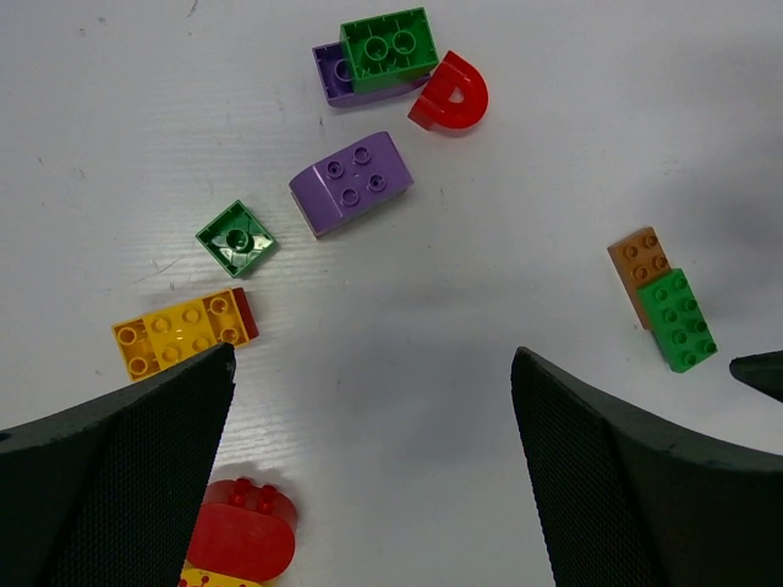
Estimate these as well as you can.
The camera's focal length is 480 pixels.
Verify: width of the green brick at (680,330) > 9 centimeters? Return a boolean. false
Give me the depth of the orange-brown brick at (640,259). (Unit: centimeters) 31.7 centimeters
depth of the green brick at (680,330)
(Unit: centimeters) 31.1 centimeters
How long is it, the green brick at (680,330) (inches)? 2.4 inches
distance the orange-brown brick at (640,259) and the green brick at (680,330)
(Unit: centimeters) 5.3 centimeters
